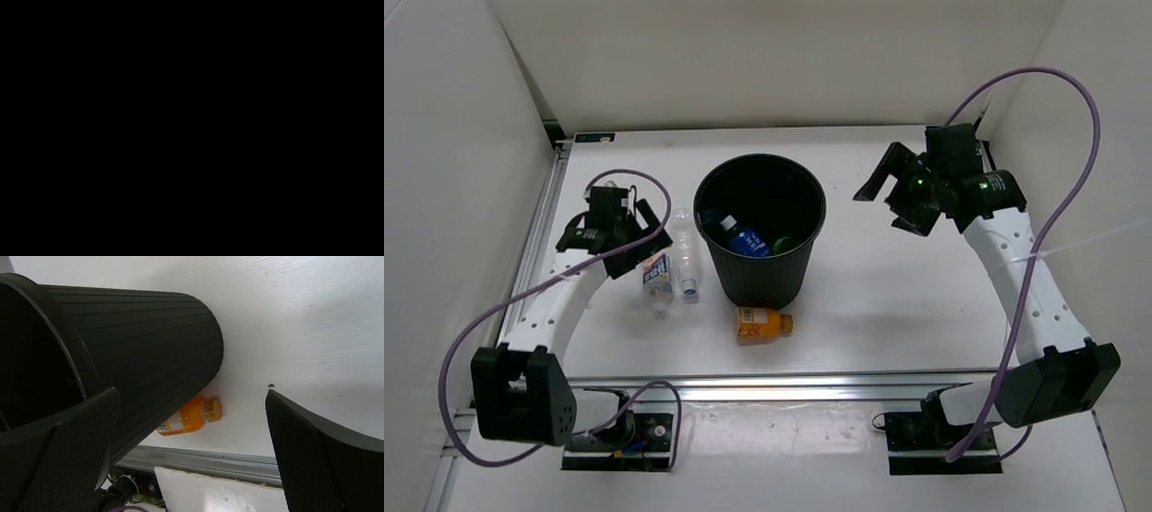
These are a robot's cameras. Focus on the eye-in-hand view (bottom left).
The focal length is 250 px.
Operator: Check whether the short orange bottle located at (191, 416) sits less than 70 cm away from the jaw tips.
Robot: yes
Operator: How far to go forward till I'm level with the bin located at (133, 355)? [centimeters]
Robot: 7.4 cm
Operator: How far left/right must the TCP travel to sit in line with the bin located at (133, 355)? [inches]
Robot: 2.3 in left
